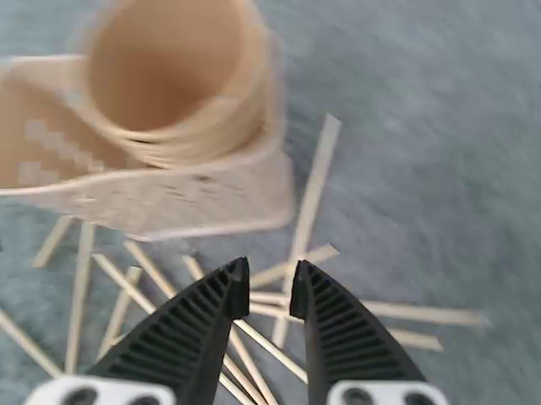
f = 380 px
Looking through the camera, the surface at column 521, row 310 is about 0.283 metres away.
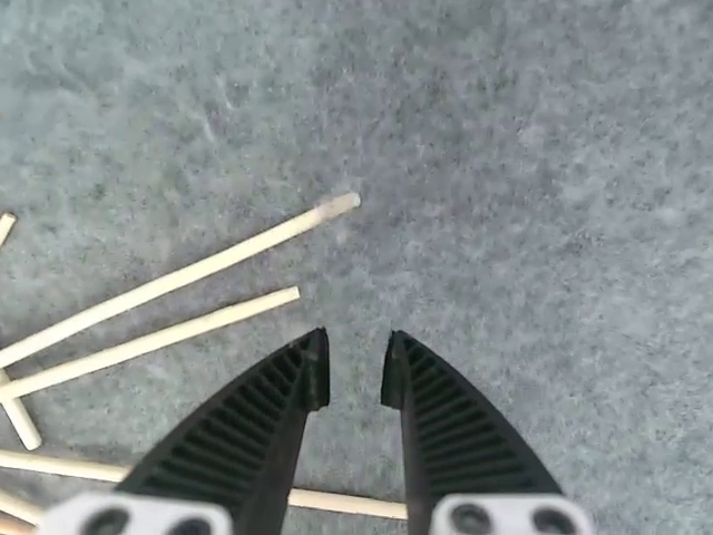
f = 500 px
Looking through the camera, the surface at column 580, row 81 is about 0.168 metres away.
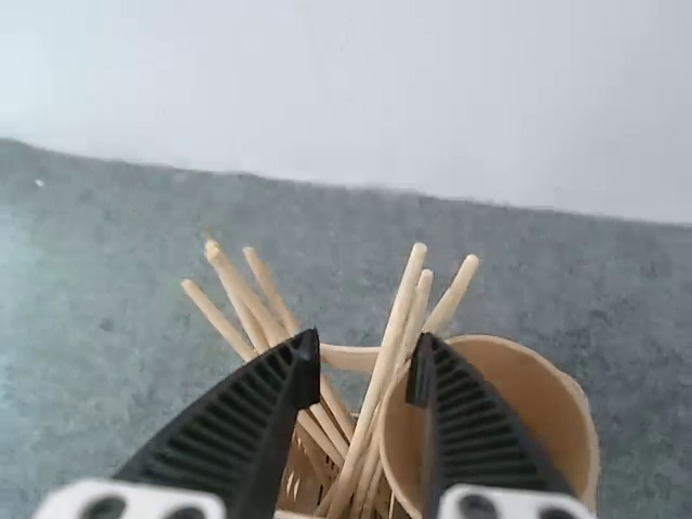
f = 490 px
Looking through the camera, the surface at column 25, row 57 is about 0.479 metres away.
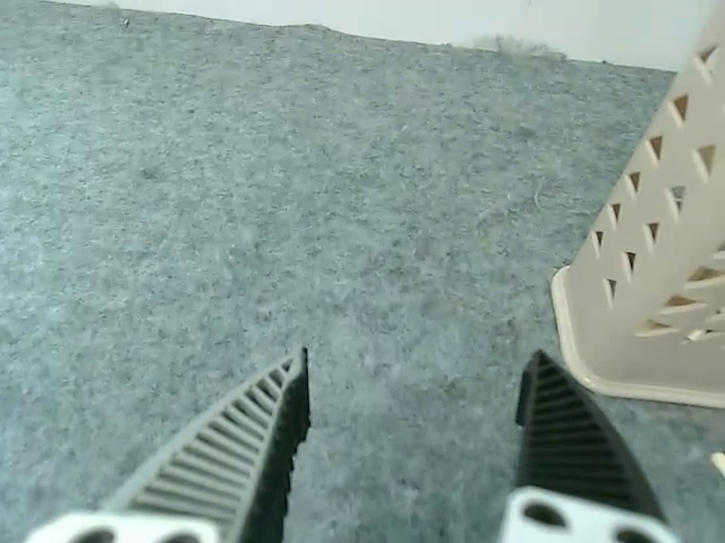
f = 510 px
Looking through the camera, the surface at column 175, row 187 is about 0.280 metres away.
